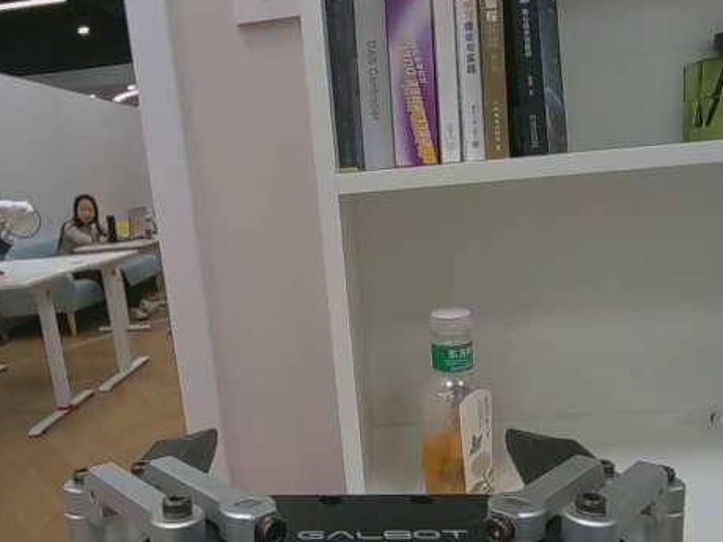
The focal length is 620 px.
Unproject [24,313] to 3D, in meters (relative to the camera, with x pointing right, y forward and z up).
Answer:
(-2.735, 4.858, -0.343)

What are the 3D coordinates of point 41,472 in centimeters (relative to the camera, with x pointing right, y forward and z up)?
(-133.9, 247.8, -84.2)

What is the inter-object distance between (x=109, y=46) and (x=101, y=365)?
336.6 centimetres

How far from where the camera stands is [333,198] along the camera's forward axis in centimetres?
55.3

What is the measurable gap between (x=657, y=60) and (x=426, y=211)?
1.045 feet

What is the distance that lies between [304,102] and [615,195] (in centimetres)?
40.1

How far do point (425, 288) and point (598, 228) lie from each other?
0.226 m

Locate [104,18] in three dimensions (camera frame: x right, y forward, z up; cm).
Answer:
(-239.2, 571.7, 235.3)

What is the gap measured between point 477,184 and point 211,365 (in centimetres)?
42.6

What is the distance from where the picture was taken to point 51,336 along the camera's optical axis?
301.9cm

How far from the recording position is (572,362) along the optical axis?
81.8cm

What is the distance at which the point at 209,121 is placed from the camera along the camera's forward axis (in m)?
0.789

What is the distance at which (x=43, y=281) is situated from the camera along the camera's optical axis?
2941 mm

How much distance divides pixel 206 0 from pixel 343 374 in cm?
50.0

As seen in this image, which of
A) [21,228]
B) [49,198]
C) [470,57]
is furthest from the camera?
[49,198]

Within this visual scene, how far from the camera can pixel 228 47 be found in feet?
2.536

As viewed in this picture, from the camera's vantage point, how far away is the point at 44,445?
107.66 inches

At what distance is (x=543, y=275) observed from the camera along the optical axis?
31.53 inches

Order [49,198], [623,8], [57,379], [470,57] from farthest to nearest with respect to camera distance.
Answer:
[49,198] > [57,379] > [623,8] > [470,57]

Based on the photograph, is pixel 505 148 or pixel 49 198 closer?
pixel 505 148

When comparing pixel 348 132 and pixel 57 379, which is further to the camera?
pixel 57 379

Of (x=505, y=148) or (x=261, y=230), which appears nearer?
(x=505, y=148)

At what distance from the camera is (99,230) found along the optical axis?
196.08 inches
